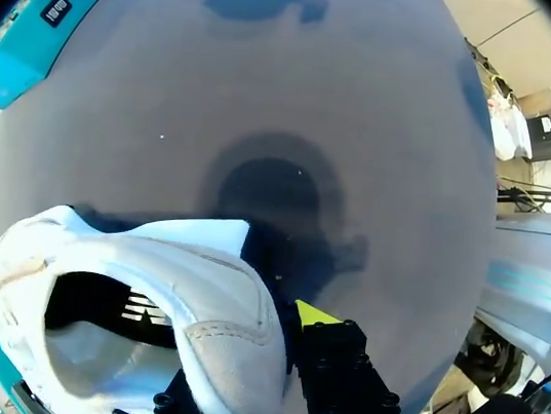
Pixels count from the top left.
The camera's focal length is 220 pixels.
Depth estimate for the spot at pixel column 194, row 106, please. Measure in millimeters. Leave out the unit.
146

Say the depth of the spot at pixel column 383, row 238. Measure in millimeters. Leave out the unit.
153

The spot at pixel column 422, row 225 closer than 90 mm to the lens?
No

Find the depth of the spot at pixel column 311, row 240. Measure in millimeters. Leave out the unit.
150

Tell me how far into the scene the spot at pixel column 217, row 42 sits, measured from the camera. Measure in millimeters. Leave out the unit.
147

